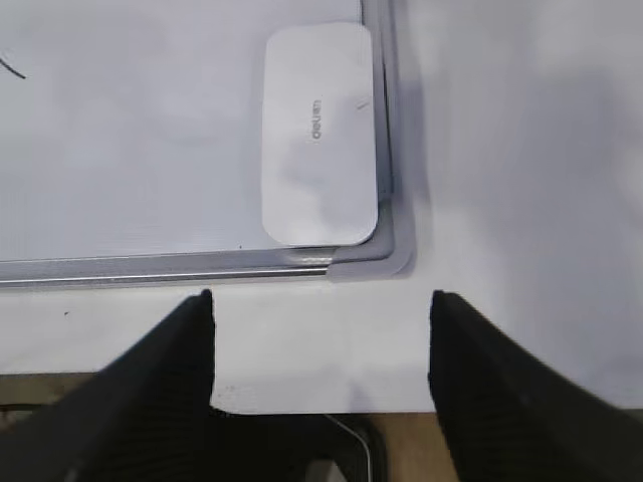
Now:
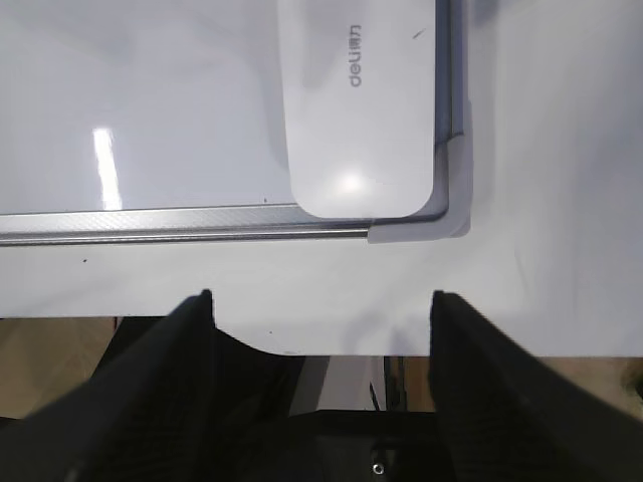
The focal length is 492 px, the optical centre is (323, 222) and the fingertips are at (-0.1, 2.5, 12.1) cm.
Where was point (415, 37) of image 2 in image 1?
[359, 108]
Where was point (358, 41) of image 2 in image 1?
[319, 109]
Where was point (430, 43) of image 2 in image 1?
[370, 116]
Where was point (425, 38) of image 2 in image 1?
[367, 111]
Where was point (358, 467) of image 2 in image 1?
out of view
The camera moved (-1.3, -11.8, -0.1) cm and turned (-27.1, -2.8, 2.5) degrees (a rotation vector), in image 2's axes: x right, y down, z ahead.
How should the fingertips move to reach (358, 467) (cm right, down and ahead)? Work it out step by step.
Match in image 1: out of view, so can't triangulate
Estimated depth ≈ 29.4 cm
Right of the camera ≈ 2.0 cm
Down from the camera ≈ 14.5 cm
From the fingertips = (right, down, depth) - fingertips = (2.0, 14.5, 29.4) - (-0.1, 2.5, 12.1) = (2.1, 12.0, 17.3) cm
Between the fingers? no
